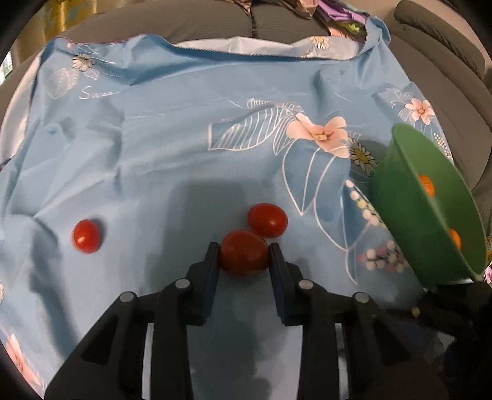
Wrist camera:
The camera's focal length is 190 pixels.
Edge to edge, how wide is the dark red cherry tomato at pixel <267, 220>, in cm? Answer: Around 3 centimeters
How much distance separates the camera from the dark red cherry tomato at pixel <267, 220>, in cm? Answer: Around 13 centimeters
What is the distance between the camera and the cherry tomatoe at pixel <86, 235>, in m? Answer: Around 0.10 meters
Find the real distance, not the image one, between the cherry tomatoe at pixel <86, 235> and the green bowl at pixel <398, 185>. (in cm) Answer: Around 25 centimeters
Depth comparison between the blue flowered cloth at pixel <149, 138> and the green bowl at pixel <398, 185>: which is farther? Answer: The blue flowered cloth
